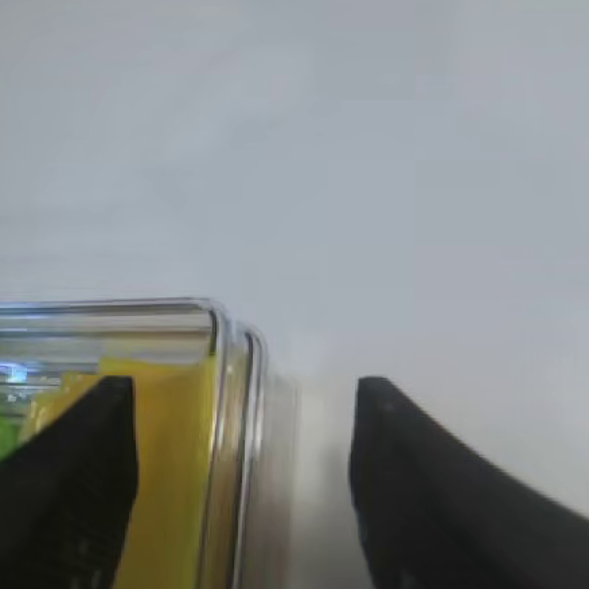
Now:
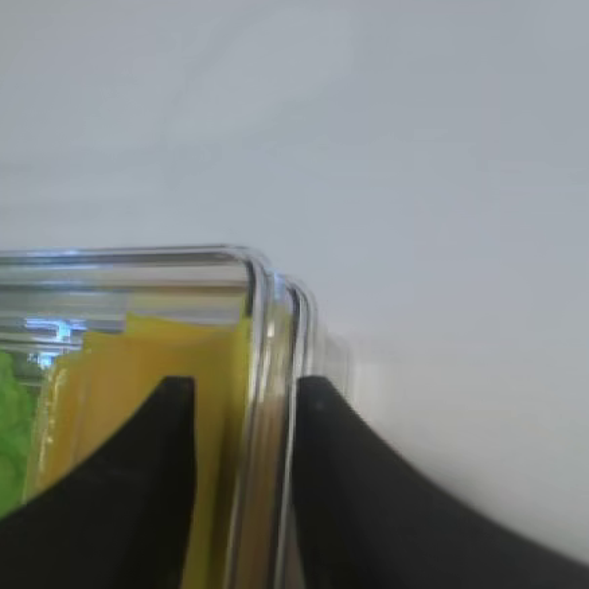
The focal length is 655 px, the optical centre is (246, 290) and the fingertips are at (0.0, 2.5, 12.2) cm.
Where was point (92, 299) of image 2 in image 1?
[69, 344]
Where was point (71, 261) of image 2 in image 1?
[51, 311]
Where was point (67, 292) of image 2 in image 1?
[47, 338]
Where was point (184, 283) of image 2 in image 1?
[159, 328]
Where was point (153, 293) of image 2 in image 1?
[129, 337]
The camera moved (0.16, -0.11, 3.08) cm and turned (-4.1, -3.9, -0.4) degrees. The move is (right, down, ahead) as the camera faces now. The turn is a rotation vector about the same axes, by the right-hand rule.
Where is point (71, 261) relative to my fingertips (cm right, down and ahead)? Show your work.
Match in image 1: (51, 311)
Lens distortion: small
Corrected for the turn = (51, 311) rotated by (4.1, 3.9, 0.4) degrees = (99, 263)
Shift in x = 99 - 71 = 28 px
Pixels from centre = 99 - 246 = -147 px
Depth = (focal length × move right - pixels from centre × move ahead) / shift = (655 × 0.16 - (-147) × 3.08) / 28 = (104.8 - (-452.76)) / 28 = 557.56 / 28 = 19.9 cm
Right of the camera = (x - centre x) × depth / focal length = (71 - 246) × 19.9 / 655 = -5.3 cm
Down from the camera = (y - centre y) × depth / focal length = (261 - 290) × 19.9 / 655 = -0.9 cm
From the fingertips = (right, down, depth) - fingertips = (-5.3, -0.9, 19.9) - (0.0, 2.5, 12.2) = (-5.3, -3.4, 7.7) cm
Would the fingertips close on that exact spot? no
